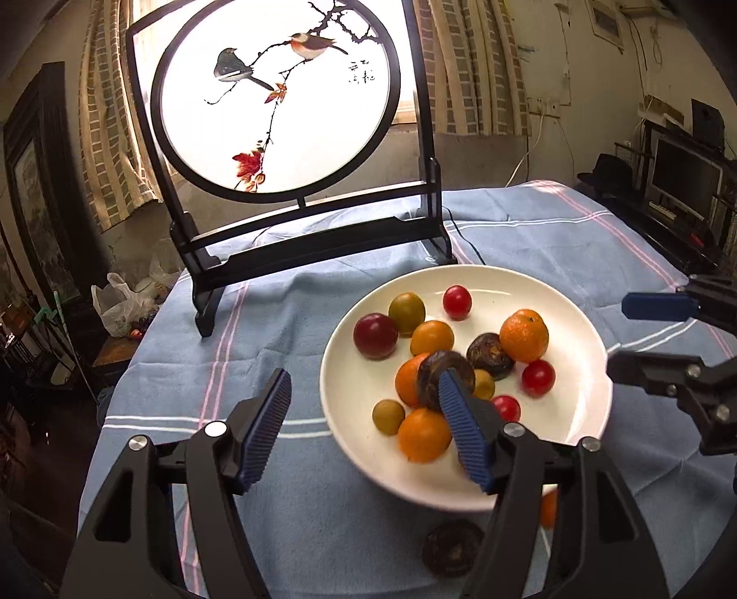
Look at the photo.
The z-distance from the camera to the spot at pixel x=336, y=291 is 36.3 cm.
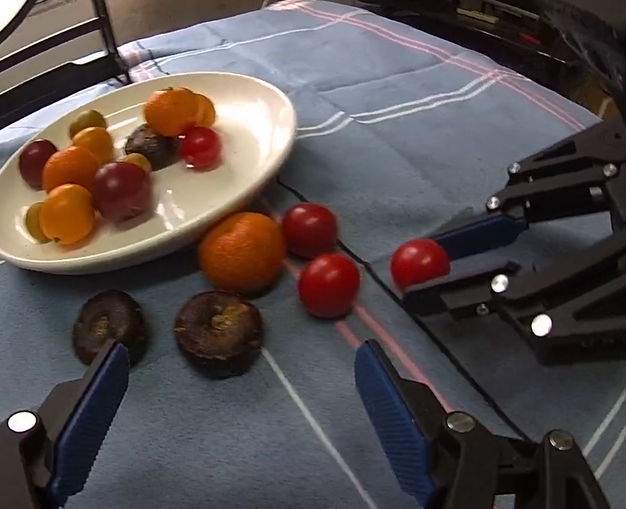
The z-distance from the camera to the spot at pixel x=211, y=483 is 12.8 cm.
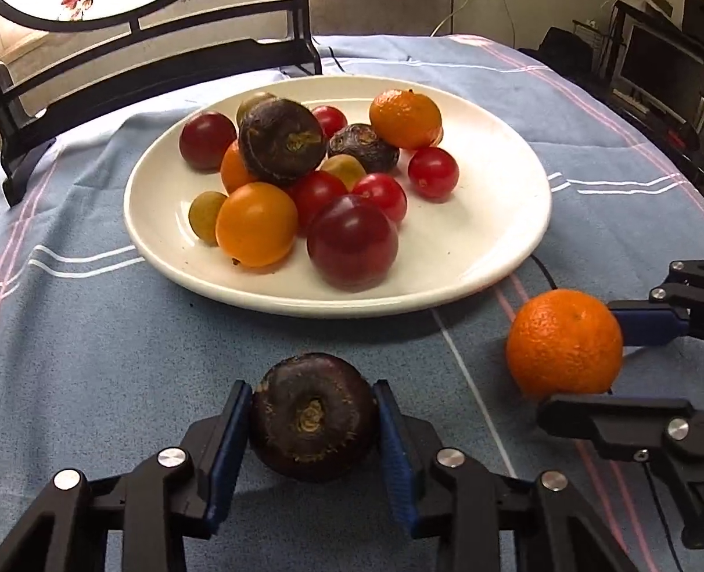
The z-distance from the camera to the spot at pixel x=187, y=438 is 8.2 cm.
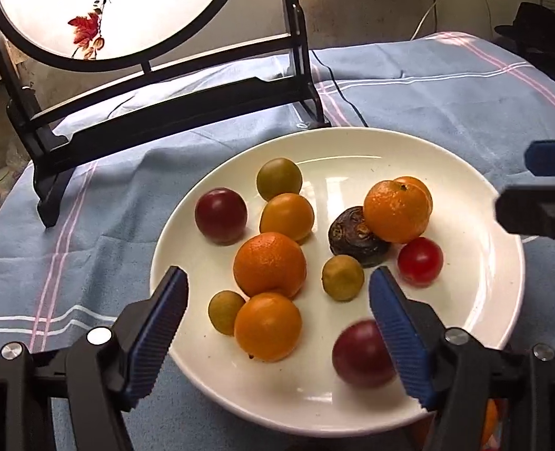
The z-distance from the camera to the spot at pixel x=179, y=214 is 24.7 cm.
